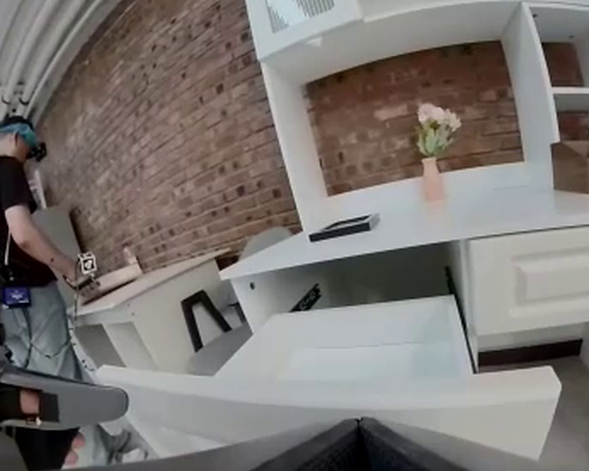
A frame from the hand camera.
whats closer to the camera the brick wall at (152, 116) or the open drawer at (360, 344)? The open drawer
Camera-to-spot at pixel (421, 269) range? 62.4 centimetres
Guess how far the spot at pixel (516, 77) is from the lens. 56.4 centimetres
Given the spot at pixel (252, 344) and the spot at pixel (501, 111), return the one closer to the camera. The spot at pixel (252, 344)
